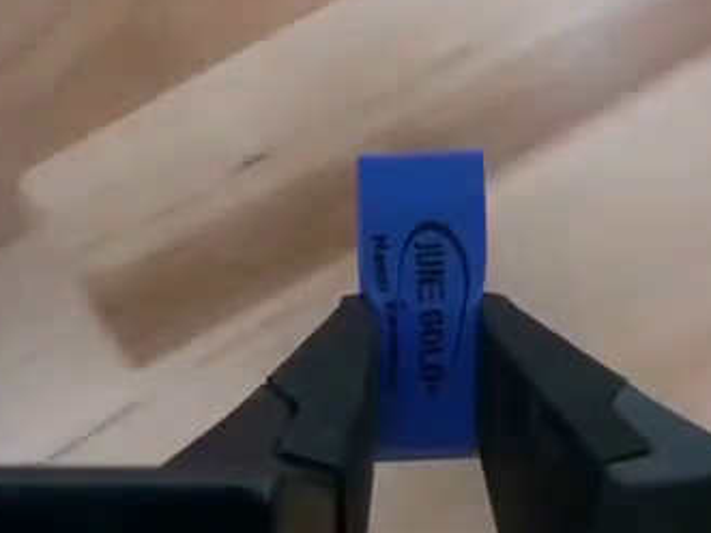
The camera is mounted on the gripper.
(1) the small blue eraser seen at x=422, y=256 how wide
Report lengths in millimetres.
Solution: 15 millimetres
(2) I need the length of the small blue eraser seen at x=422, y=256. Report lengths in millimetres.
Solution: 42 millimetres
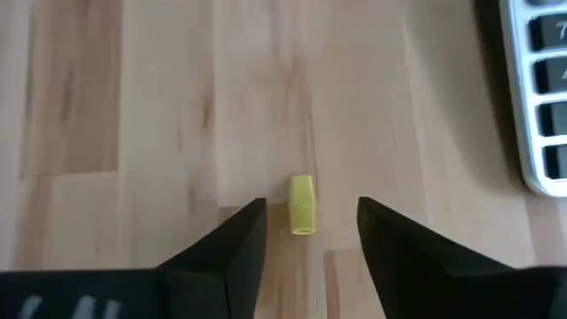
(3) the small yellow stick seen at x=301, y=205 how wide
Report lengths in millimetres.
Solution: 11 millimetres
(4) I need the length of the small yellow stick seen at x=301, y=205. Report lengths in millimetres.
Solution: 25 millimetres
